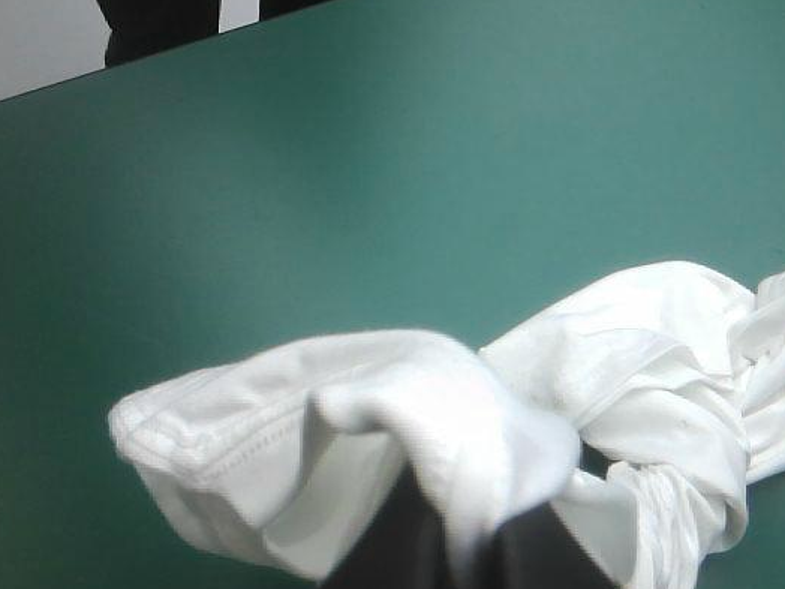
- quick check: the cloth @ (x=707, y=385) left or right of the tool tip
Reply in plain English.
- Confirmed: right.
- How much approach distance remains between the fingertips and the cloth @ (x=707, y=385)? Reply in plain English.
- Approximately 0.273 meters.
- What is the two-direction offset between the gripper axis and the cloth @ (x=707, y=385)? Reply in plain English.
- Move the gripper 0.138 meters right and 0.117 meters down.
